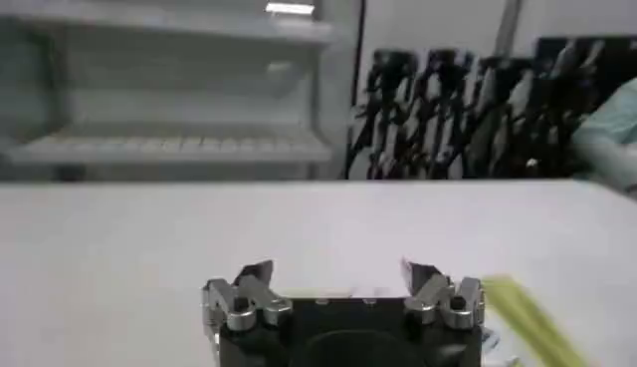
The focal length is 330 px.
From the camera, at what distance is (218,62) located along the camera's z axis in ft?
4.096

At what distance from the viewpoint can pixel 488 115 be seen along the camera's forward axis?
1.450 m

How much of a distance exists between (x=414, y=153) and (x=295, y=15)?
0.717 metres

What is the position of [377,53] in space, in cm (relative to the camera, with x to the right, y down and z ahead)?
(22.5, -51.7, 126.5)

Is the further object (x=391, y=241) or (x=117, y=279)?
(x=391, y=241)

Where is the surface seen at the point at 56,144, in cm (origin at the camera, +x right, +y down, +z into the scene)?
(-77.5, -12.7, 95.8)

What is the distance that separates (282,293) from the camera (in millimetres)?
337

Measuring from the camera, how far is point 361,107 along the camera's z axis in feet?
4.574

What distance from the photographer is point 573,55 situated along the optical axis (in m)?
1.602

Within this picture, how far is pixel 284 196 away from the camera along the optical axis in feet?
1.806

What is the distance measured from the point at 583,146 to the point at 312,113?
1.020m

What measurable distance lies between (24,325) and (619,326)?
1.822 feet

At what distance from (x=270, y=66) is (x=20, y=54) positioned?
2.618 feet

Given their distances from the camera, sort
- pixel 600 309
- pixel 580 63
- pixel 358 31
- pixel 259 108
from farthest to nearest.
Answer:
pixel 580 63 > pixel 259 108 > pixel 358 31 > pixel 600 309

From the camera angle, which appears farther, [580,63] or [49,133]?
[580,63]

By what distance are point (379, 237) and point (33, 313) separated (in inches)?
14.85

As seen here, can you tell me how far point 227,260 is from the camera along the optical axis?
14.99 inches

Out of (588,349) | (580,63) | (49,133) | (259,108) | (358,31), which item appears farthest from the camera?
(580,63)

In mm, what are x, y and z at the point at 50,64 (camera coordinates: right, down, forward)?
(-917, -419, 1110)

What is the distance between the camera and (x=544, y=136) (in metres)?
1.350

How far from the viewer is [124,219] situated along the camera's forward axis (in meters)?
0.444

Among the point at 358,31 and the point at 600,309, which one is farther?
the point at 358,31

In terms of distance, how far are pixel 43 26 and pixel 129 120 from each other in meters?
0.367
